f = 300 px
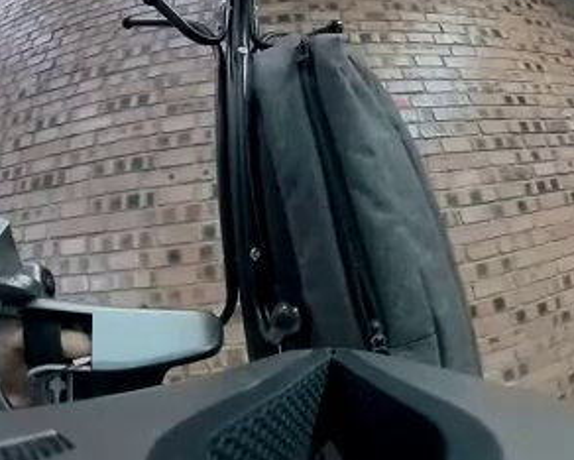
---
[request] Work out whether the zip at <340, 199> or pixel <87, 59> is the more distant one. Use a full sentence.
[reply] When the zip at <340, 199> and pixel <87, 59> are compared by camera distance, the farther is pixel <87, 59>.
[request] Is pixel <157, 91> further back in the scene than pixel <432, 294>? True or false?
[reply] true
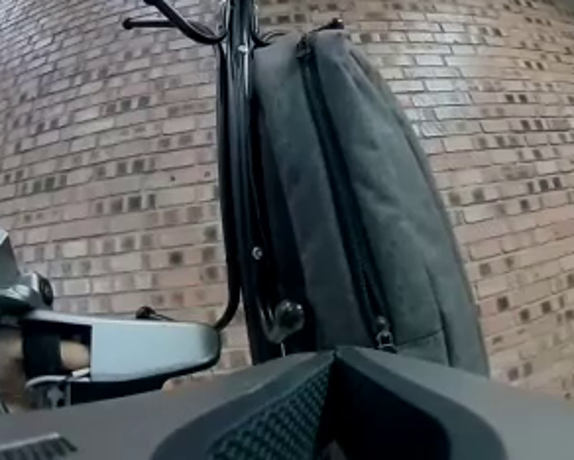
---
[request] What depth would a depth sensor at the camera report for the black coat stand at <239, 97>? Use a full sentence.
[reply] From the lens, the black coat stand at <239, 97> is about 31.4 centimeters away.
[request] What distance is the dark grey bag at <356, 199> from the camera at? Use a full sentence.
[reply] The range from the camera to the dark grey bag at <356, 199> is 16.7 centimeters.
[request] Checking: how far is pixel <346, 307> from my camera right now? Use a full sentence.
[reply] The distance between the lens and pixel <346, 307> is 16.3 centimeters.
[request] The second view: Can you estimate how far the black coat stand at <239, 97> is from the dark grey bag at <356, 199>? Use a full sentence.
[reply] A straight line from the dark grey bag at <356, 199> to the black coat stand at <239, 97> would be 21.9 centimeters long.
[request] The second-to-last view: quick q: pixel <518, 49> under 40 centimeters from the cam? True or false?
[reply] false
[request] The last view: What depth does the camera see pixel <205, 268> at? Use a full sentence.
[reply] The distance between the lens and pixel <205, 268> is 82.9 centimeters.
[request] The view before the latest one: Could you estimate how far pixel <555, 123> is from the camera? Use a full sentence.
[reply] In camera coordinates, pixel <555, 123> has a depth of 84.7 centimeters.
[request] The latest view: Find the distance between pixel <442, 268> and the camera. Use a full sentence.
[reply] Seen from the camera, pixel <442, 268> lies at a depth of 16.8 centimeters.
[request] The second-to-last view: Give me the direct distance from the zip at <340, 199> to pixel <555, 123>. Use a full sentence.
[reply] Between the zip at <340, 199> and pixel <555, 123>, the distance is 130.6 centimeters.
